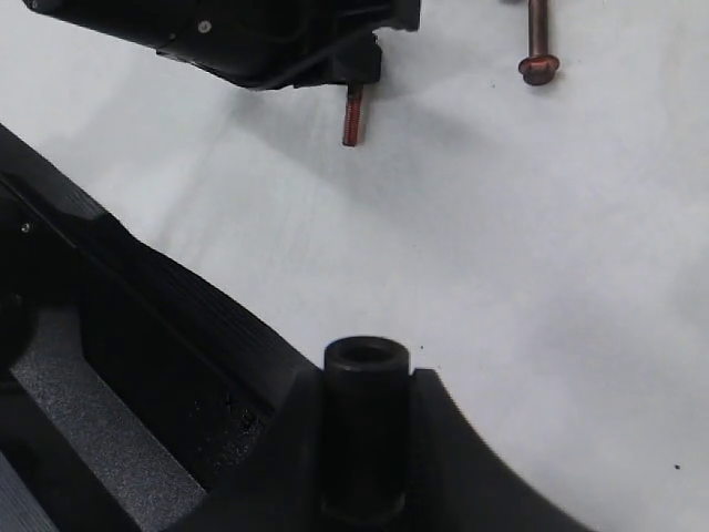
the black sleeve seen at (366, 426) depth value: 4.3 inches.
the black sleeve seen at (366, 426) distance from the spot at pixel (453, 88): 8.4 inches.
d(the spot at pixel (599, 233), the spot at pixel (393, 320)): 4.3 inches.
